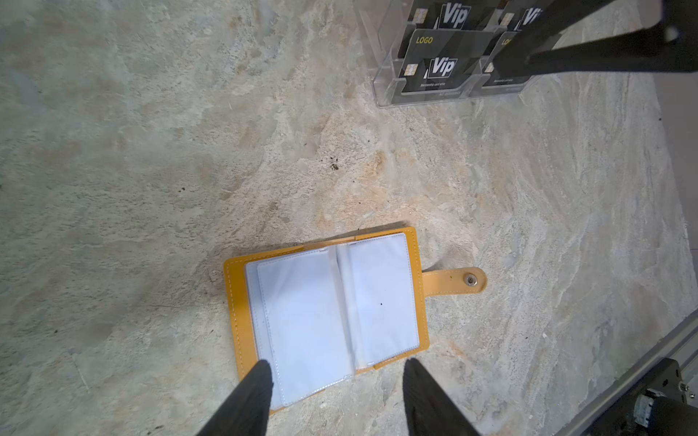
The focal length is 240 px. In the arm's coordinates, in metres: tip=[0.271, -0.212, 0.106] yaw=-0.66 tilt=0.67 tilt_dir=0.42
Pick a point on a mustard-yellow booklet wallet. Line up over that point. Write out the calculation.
Mustard-yellow booklet wallet: at (328, 312)
Spot straight below the gripper: (298, 318)
Error right in the picture ≈ 0.023 m
Error up in the picture ≈ 0.001 m
Picture right, in the arm's axes = (cos(yaw), sin(yaw)) = (cos(-0.66), sin(-0.66)) = (0.790, -0.613)
Picture up, in the arm's axes = (-sin(yaw), cos(yaw)) = (0.613, 0.790)
Move = error right × picture right + error up × picture up = 0.023 × (0.790, -0.613) + 0.001 × (0.613, 0.790) = (0.019, -0.013) m
Goal = tip + move = (0.271, -0.212) + (0.019, -0.013) = (0.290, -0.225) m
Length of the move = √(0.019² + (-0.013)²) = 0.023 m
Already lined up (within 0.02 m)? 0.023 ≥ 0.02, so no
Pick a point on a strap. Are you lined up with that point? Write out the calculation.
Strap: at (461, 280)
Spot straight below the gripper: (298, 318)
Error right in the picture ≈ 0.139 m
Error up in the picture ≈ 0.020 m
Picture right, in the arm's axes = (cos(yaw), sin(yaw)) = (cos(-0.66), sin(-0.66)) = (0.790, -0.613)
Picture up, in the arm's axes = (-sin(yaw), cos(yaw)) = (0.613, 0.790)
Move = error right × picture right + error up × picture up = 0.139 × (0.790, -0.613) + 0.020 × (0.613, 0.790) = (0.122, -0.069) m
Goal = tip + move = (0.271, -0.212) + (0.122, -0.069) = (0.393, -0.281) m
Length of the move = √(0.122² + (-0.069)²) = 0.140 m
Lined up (within 0.02 m)? 0.140 ≥ 0.02, so no
